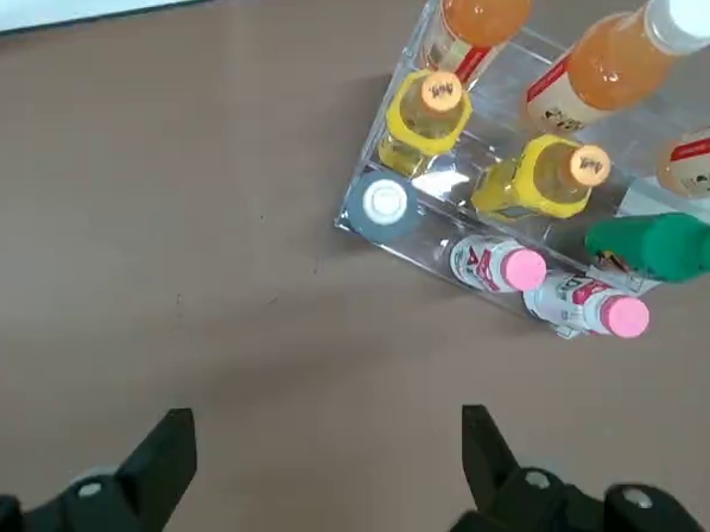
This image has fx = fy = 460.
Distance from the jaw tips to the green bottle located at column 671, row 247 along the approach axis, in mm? 251 mm
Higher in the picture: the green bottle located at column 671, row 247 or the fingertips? The green bottle located at column 671, row 247
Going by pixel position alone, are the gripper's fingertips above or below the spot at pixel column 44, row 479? Above
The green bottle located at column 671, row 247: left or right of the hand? Right
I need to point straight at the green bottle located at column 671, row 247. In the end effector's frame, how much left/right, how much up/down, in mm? 283 mm to the right, 27 mm up
